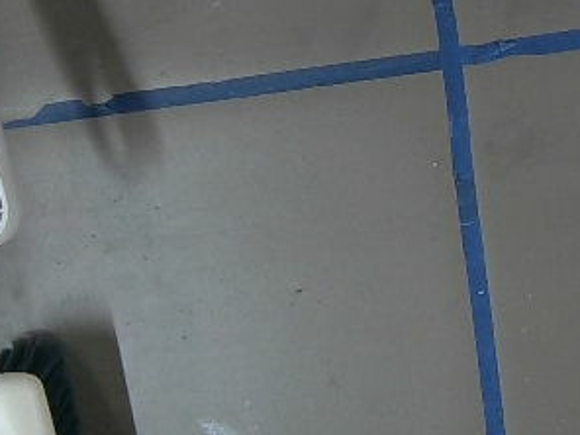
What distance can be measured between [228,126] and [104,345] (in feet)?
0.449

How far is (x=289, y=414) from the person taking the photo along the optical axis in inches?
19.47

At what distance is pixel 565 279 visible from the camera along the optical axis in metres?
0.459

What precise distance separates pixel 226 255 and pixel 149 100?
0.089 metres

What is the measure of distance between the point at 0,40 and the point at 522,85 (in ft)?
0.879

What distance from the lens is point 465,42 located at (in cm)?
44.6

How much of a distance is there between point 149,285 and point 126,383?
0.056 meters

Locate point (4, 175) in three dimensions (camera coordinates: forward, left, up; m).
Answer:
(0.428, 0.128, 0.019)

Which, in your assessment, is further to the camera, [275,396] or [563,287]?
[275,396]

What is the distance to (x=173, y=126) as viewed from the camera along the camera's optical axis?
477mm

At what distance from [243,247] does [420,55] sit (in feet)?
0.444

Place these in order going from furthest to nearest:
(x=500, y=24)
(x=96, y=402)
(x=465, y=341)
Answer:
(x=96, y=402) > (x=465, y=341) > (x=500, y=24)

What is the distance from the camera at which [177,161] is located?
0.480 m

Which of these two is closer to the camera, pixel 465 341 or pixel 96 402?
pixel 465 341

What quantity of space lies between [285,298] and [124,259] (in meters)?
0.087

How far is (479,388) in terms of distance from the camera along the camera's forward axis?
18.76 inches

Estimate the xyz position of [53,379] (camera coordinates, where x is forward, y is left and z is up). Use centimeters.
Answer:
(50.3, 12.4, -8.6)

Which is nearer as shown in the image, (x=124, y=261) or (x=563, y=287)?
(x=563, y=287)

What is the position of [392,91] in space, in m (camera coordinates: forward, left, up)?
(0.456, -0.052, 0.064)

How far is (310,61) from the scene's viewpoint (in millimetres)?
460

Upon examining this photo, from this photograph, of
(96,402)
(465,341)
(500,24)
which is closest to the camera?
(500,24)

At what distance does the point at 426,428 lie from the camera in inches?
19.06

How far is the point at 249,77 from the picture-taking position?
46.7 cm
